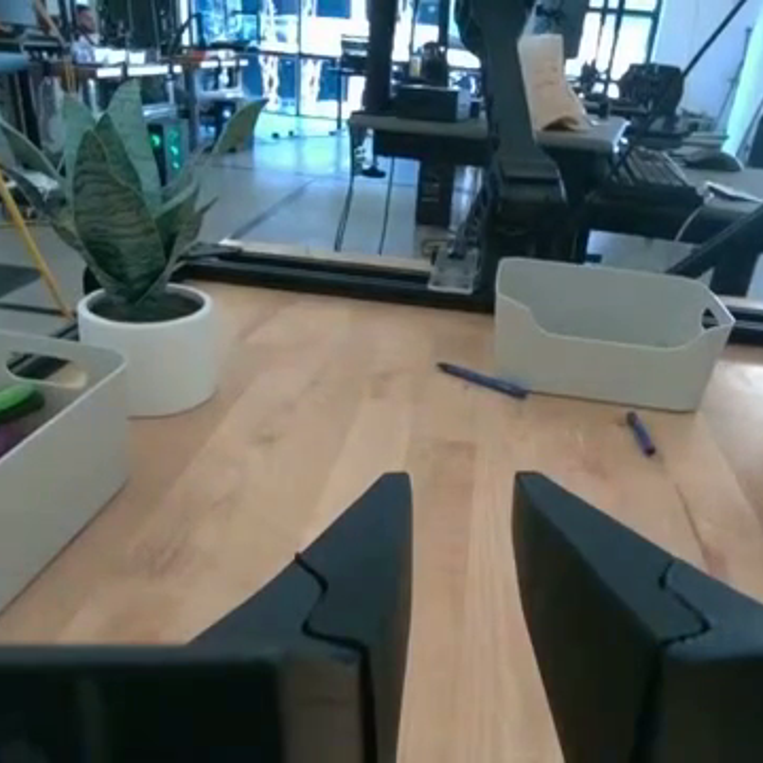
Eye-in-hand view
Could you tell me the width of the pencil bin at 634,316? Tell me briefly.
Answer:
roughly 18.3 centimetres
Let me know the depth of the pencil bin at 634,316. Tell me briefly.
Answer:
66.1 centimetres or so.
